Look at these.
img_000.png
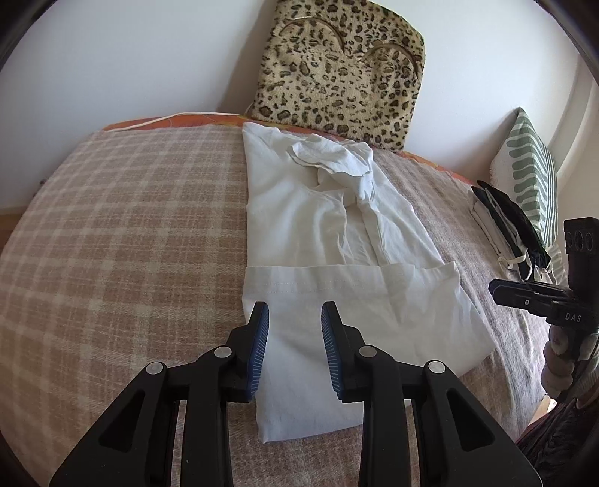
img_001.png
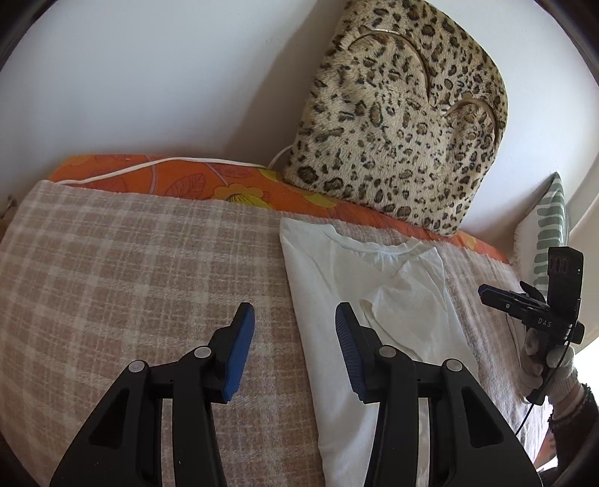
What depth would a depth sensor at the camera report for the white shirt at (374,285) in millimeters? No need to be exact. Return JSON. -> {"result_mm": 222}
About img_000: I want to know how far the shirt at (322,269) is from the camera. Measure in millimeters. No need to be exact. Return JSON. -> {"result_mm": 174}
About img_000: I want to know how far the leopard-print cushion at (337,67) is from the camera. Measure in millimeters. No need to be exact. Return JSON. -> {"result_mm": 350}
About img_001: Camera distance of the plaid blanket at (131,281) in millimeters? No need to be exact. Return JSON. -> {"result_mm": 142}
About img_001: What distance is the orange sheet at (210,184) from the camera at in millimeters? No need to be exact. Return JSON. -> {"result_mm": 239}
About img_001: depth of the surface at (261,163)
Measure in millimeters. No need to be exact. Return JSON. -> {"result_mm": 334}
